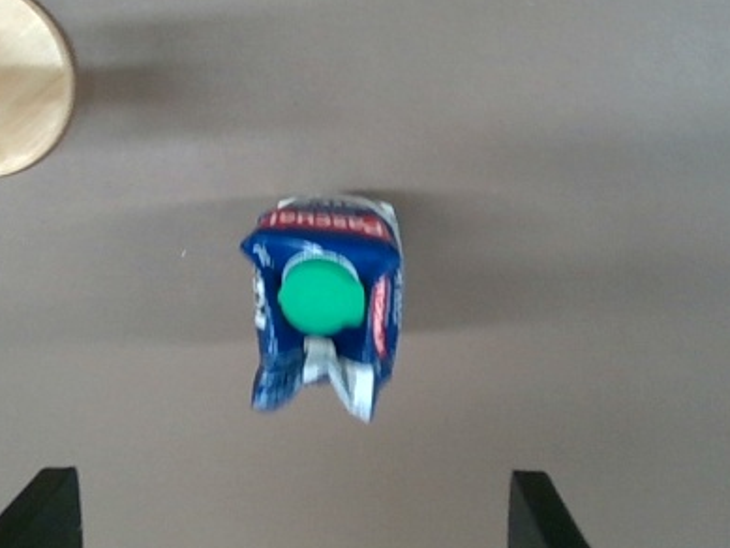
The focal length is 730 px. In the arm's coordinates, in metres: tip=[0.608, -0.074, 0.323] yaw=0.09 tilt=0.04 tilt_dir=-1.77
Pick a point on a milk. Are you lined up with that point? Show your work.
Milk: at (325, 304)
Where the gripper would land: (318, 350)
Offset right in the picture ≈ 0.004 m
Offset up in the picture ≈ 0.021 m
Picture right, in the arm's axes = (cos(yaw), sin(yaw)) = (cos(0.09), sin(0.09)) = (0.996, 0.090)
Picture up, in the arm's axes = (-sin(yaw), cos(yaw)) = (-0.090, 0.996)
Move = offset right × picture right + offset up × picture up = 0.004 × (0.996, 0.090) + 0.021 × (-0.090, 0.996) = (0.002, 0.021) m
Goal = tip + move = (0.608, -0.074) + (0.002, 0.021) = (0.610, -0.053) m
Length of the move = √(0.002² + 0.021²) = 0.021 m
Lined up (within 0.02 m)? 0.021 ≥ 0.02, so no
